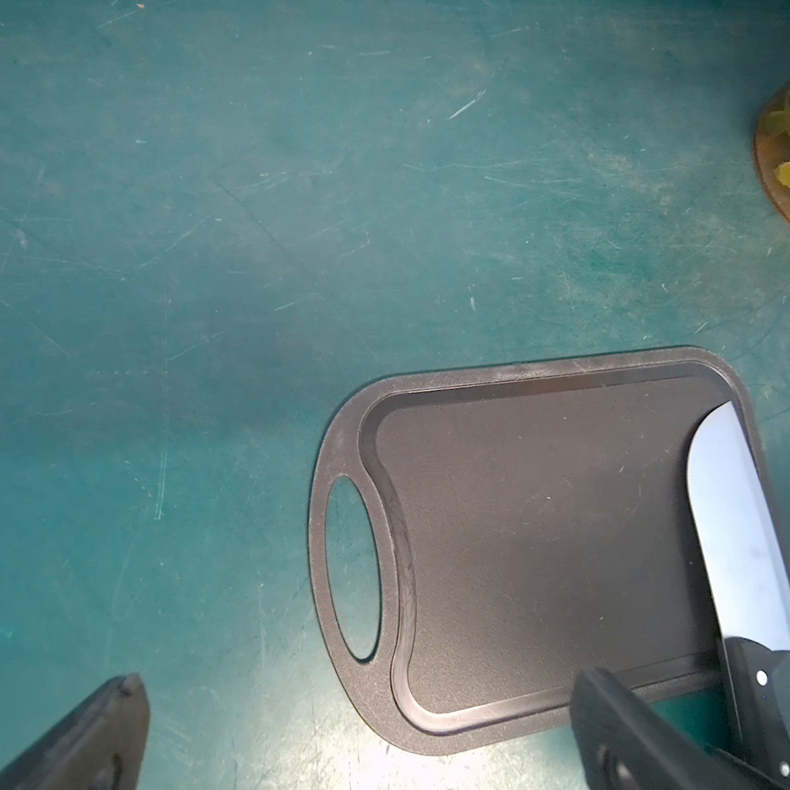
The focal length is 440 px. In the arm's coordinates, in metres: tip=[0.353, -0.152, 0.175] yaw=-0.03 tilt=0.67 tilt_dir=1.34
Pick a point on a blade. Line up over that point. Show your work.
Blade: at (748, 582)
Spot straight below the gripper: (319, 568)
Error right in the image ≈ 0.279 m
Error up in the image ≈ -0.014 m
Image right, in the arm's axes = (cos(yaw), sin(yaw)) = (cos(-0.03), sin(-0.03)) = (1.000, -0.030)
Image up, in the arm's axes = (-sin(yaw), cos(yaw)) = (0.030, 1.000)
Move = error right × image right + error up × image up = 0.279 × (1.000, -0.030) + (-0.014) × (0.030, 1.000) = (0.279, -0.022) m
New position = tip + move = (0.353, -0.152) + (0.279, -0.022) = (0.632, -0.174) m
Distance to move = √(0.279² + (-0.022)²) = 0.280 m
Already lined up (within 0.02 m)? 0.280 ≥ 0.02, so no
